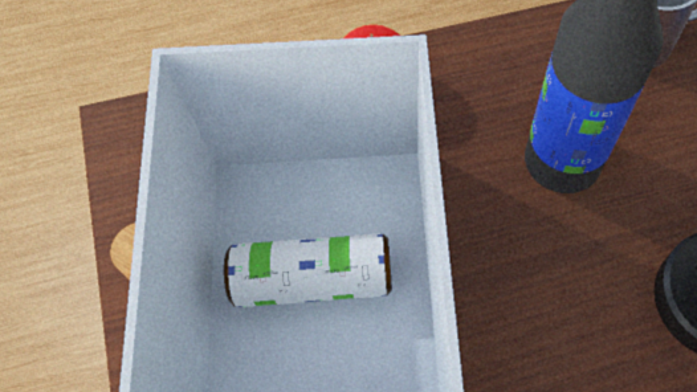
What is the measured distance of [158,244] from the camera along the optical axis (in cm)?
50.9

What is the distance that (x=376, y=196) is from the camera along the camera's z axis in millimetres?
667

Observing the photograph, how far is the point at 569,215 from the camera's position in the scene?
2.116 ft

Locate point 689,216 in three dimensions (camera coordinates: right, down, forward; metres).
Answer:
(0.318, 0.019, 0.634)

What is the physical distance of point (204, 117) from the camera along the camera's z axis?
24.43 inches

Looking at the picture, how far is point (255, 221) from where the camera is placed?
0.665 metres

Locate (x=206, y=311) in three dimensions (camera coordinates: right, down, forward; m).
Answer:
(-0.117, 0.097, 0.616)

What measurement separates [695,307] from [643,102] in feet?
0.756

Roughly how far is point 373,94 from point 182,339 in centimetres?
24.2

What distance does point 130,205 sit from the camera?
2.252 feet

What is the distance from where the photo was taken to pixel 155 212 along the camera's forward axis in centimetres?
50.8

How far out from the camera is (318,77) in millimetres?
574

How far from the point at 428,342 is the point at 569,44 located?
0.885ft

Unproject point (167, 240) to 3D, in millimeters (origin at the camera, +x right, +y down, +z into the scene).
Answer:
(-127, 32, 529)

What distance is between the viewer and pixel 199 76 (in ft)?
1.870

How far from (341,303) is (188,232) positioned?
0.140 m
